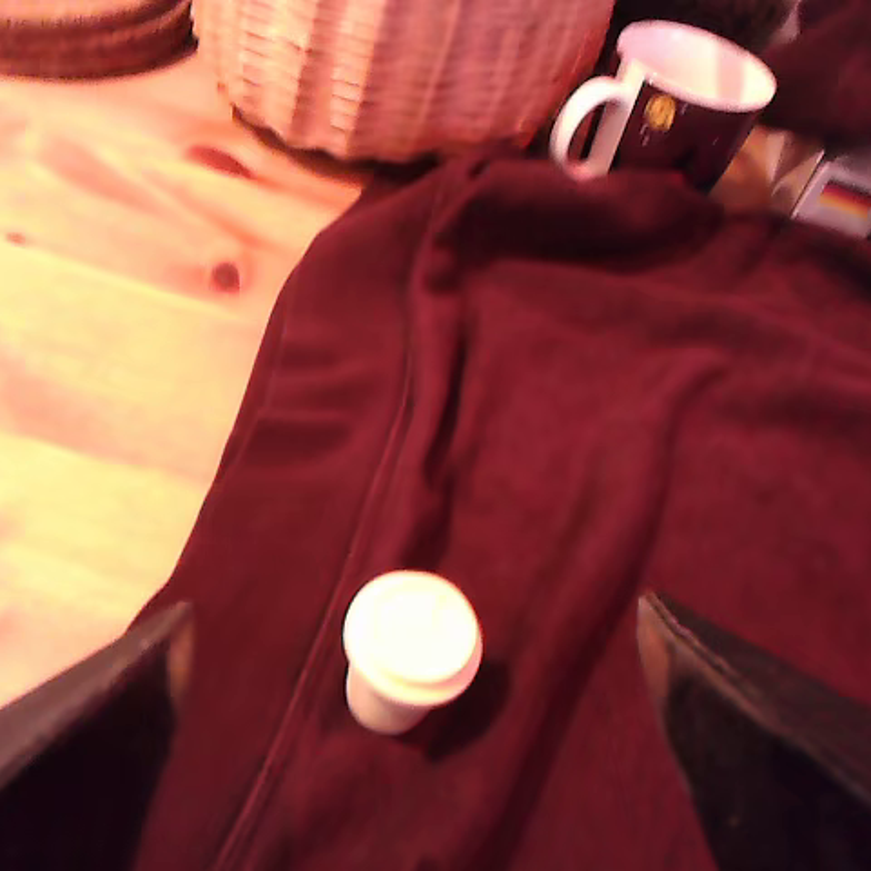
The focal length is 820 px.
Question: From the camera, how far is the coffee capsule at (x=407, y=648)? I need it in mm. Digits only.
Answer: 213

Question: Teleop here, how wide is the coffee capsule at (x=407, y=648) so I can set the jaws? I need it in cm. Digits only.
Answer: 3.6

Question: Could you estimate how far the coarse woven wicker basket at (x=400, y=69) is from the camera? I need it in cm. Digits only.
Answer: 38.6

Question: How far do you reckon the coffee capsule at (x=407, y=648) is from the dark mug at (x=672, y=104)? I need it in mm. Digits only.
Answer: 318

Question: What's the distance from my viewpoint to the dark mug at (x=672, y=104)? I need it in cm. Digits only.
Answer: 40.1

